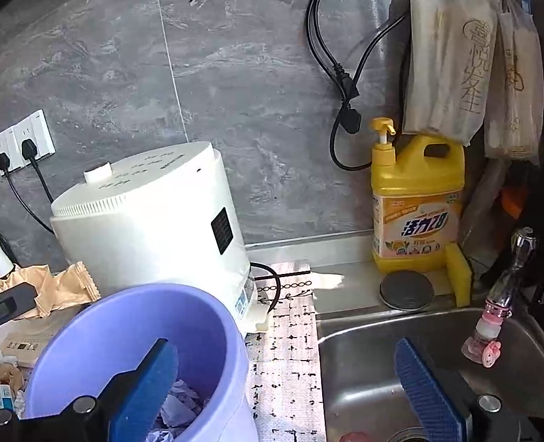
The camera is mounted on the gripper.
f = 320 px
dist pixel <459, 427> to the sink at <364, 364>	0.414 m
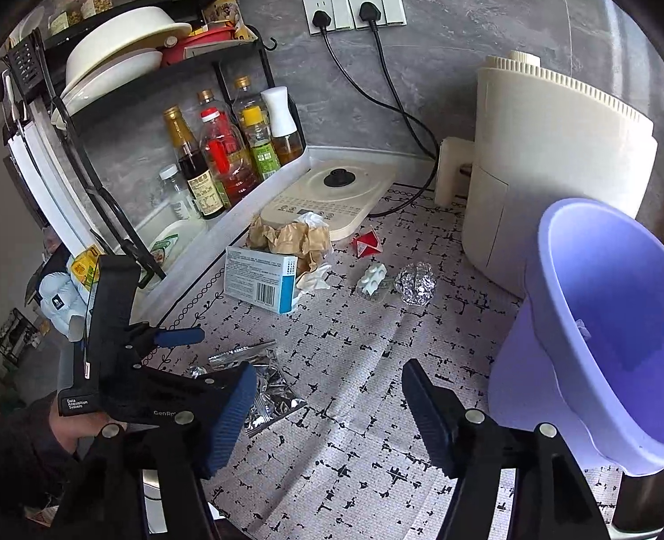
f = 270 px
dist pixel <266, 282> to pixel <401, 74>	0.396 m
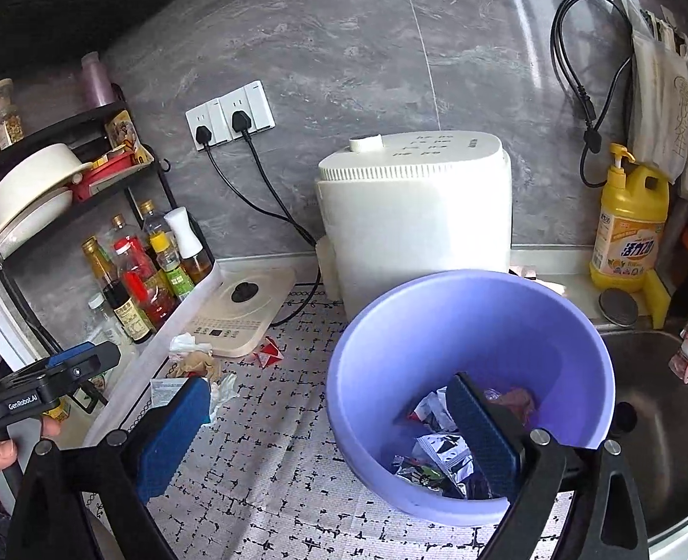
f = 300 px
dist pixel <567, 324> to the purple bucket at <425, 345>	0.132 m
